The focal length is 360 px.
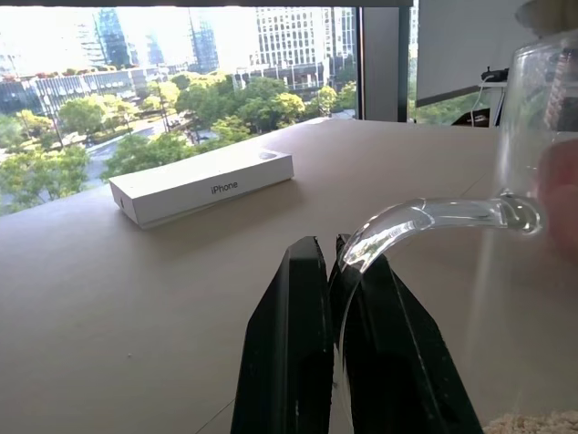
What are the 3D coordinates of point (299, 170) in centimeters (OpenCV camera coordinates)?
(1.5, -5.5, 43.4)

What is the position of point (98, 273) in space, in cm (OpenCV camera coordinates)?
(-13.7, 4.2, 26.5)

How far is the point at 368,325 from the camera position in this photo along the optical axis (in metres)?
0.07

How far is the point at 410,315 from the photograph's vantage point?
0.07m

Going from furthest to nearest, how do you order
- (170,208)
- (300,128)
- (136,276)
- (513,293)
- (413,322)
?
(300,128) > (170,208) > (136,276) > (513,293) > (413,322)

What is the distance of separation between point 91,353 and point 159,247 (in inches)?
4.52

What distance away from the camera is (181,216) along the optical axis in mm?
345

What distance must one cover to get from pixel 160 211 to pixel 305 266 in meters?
0.28

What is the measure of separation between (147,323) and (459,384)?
0.18m

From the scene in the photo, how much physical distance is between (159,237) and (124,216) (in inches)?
2.91

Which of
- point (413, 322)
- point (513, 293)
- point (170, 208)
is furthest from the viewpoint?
point (170, 208)

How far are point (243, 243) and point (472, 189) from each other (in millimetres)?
196

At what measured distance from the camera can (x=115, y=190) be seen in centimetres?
37.8

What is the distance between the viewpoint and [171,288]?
0.23 metres

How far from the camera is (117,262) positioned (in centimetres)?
27.9

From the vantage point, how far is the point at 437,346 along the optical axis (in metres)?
0.06

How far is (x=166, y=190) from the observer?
0.33 m

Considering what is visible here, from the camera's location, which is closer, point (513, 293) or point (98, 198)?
point (513, 293)

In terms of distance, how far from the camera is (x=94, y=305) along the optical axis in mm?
227

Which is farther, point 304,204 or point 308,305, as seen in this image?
point 304,204

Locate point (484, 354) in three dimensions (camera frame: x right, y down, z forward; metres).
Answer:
(0.083, 0.058, 0.152)

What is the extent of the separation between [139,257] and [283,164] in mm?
184

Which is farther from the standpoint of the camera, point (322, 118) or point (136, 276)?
point (322, 118)
